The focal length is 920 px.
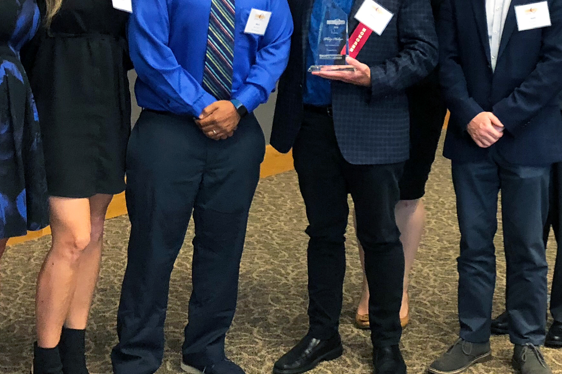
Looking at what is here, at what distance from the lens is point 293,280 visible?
4.26m

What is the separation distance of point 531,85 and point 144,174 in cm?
126

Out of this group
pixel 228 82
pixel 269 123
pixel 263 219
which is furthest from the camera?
pixel 269 123

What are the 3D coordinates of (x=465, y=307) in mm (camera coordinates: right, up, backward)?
(644, -420, -3184)

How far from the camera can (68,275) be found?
2.81m

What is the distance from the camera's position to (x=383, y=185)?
301cm

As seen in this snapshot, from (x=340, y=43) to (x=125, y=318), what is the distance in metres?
1.11

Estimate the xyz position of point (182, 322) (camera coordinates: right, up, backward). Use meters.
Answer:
(-0.39, -0.54, -3.69)

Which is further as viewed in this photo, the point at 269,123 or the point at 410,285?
the point at 269,123

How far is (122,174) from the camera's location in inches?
112

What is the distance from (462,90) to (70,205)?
130 centimetres

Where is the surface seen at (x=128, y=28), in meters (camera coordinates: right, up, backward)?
(-0.46, 0.48, -2.78)

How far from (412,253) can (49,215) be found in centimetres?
151

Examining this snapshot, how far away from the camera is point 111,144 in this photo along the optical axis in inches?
109

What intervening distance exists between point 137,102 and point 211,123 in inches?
9.8

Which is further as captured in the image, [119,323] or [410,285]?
[410,285]

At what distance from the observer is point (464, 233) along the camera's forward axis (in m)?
3.13

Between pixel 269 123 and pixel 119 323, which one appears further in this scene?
pixel 269 123

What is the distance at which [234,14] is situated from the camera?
2822 millimetres

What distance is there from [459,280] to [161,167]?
4.01ft

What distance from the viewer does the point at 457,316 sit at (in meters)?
3.76

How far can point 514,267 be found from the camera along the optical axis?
3077mm

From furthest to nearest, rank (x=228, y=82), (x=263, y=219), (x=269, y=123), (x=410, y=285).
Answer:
(x=269, y=123)
(x=263, y=219)
(x=410, y=285)
(x=228, y=82)
